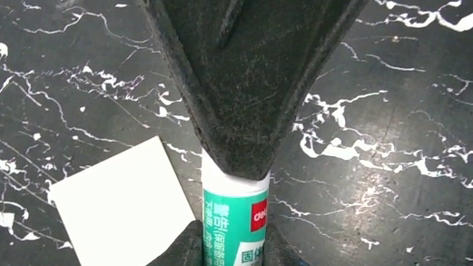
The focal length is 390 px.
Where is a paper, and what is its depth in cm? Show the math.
Location: (122, 201)
Edge pixels: (71, 242), (181, 190)
Size in the image = sqrt((181 - 71)**2 + (242 - 190)**2) = 122 px
Physical size ~ 10.9 cm
Depth = focal length * physical size / size in the image = 390 * 10.9 / 122 = 34.8 cm
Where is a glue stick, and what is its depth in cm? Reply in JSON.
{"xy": [233, 194], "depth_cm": 10.7}
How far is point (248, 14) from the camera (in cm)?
8.0
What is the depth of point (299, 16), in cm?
8.2
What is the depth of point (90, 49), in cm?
36.1
